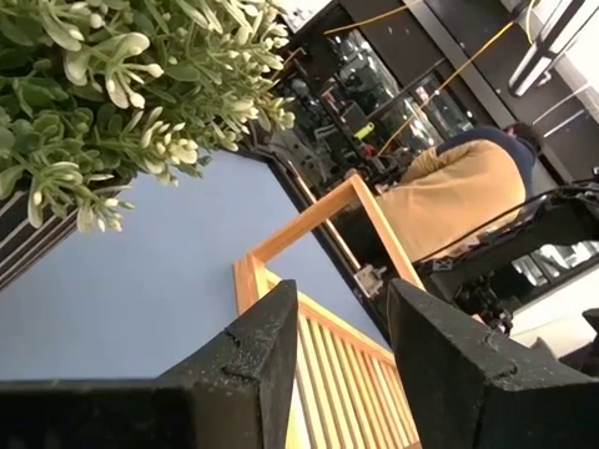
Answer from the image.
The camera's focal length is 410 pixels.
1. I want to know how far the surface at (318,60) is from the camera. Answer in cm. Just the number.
371
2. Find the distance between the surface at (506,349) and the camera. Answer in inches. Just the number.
3
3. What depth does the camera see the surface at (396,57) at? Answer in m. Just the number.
3.82
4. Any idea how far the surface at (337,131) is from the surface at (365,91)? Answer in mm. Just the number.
454
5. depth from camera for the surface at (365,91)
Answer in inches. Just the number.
151
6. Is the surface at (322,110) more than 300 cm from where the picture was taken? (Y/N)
Y
